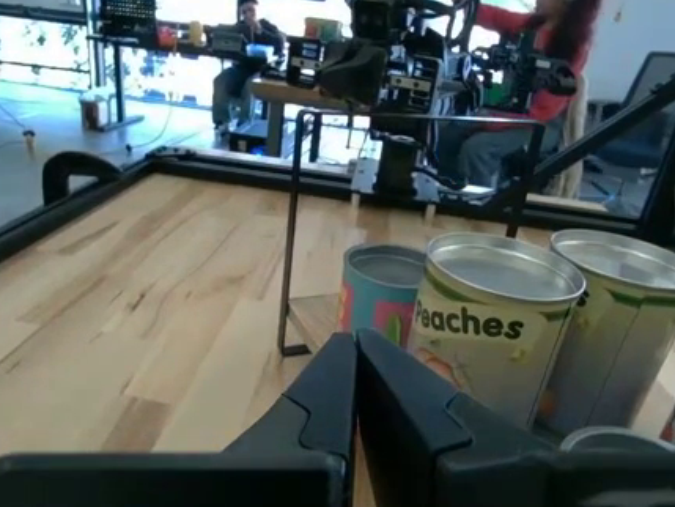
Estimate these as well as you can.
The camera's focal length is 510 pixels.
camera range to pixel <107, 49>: 3.845 m
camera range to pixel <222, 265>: 0.513 m
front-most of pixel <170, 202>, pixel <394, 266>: Pixel <394, 266>
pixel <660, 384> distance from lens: 0.421 m
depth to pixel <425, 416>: 0.068 m
